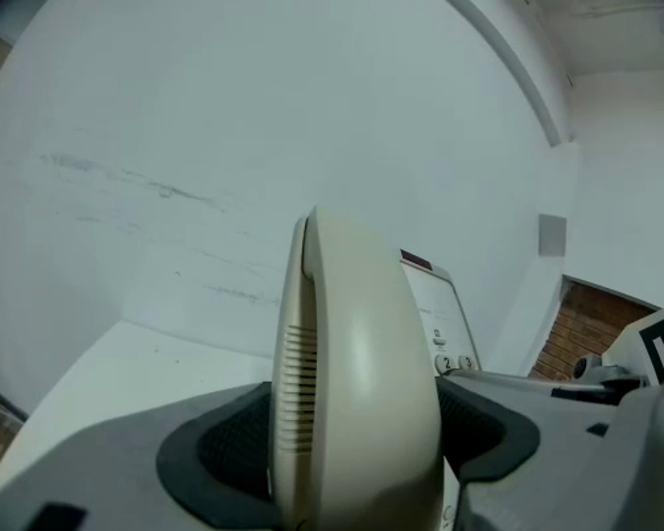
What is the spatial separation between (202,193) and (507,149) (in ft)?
3.22

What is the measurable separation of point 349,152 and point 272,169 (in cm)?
16.1

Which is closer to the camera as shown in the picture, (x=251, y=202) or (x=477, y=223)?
(x=251, y=202)

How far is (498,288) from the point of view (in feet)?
2.25

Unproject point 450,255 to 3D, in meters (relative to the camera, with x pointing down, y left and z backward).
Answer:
(-0.036, -0.360, -0.546)

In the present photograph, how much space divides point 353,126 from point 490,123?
55.4 cm

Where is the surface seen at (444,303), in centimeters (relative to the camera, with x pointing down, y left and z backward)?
(2.9, -9.0, -14.4)

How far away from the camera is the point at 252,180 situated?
0.35m

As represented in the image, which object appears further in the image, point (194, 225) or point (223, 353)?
point (223, 353)

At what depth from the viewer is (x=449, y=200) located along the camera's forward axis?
503 millimetres

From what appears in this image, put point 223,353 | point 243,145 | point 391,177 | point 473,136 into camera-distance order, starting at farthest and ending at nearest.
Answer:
point 473,136, point 391,177, point 223,353, point 243,145

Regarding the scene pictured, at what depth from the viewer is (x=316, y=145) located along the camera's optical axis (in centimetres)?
37.4

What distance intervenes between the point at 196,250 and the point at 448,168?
0.64m

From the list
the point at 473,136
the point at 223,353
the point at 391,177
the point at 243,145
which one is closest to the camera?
the point at 243,145

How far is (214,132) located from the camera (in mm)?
313

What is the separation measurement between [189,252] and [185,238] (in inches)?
1.10

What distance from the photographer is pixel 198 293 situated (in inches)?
14.15

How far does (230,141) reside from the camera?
326 mm

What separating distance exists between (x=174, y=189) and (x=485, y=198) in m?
0.84

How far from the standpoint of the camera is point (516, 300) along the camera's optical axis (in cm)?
78.5

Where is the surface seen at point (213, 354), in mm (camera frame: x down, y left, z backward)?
(178, 250, -360)

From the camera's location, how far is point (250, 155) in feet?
1.12

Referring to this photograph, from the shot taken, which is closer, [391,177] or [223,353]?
[223,353]
